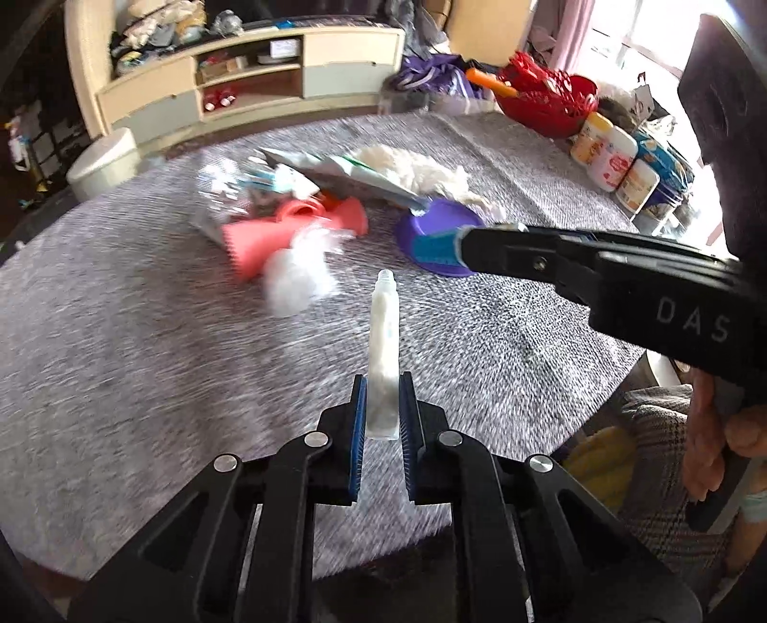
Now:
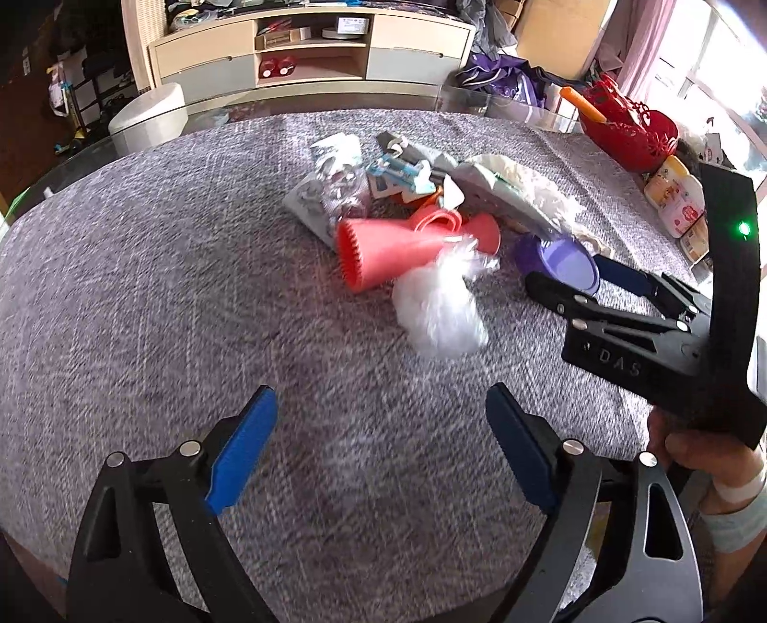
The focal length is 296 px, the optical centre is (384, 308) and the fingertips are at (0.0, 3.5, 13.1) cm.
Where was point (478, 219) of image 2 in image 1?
[345, 204]
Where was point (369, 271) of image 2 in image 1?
[245, 261]
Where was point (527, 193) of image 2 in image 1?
[405, 173]
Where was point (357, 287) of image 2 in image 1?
[241, 276]
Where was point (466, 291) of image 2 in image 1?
[323, 263]
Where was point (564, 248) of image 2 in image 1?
[448, 214]
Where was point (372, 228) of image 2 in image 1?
[243, 227]
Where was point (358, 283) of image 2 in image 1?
[240, 273]
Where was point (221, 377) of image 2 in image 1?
[149, 362]
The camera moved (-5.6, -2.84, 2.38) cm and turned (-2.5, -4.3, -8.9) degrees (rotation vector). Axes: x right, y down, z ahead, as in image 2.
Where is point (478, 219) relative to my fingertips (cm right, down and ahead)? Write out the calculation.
In image 1: (345, 204)
Lens distortion: too large to triangulate
Depth ≈ 16.0 cm
Right of the camera ≈ 5.5 cm
Down from the camera ≈ -5.2 cm
From the fingertips = (right, down, depth) − fingertips = (5.5, -5.2, 16.0) − (0.0, 3.5, 13.1) = (5.5, -8.7, 2.9) cm
Between the fingers? no
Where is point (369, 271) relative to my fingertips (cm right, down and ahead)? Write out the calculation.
In image 1: (245, 261)
Lens distortion: too large to triangulate
Depth ≈ 13.1 cm
Right of the camera = (x − centre x) × depth ÷ focal length = (369 − 384) × 13.1 ÷ 296 = -0.7 cm
Down from the camera = (y − centre y) × depth ÷ focal length = (271 − 308) × 13.1 ÷ 296 = -1.6 cm
From the fingertips = (right, down, depth) − fingertips = (-0.7, -1.6, 13.1) − (0.0, 3.5, 13.1) = (-0.7, -5.1, 0.0) cm
Between the fingers? no
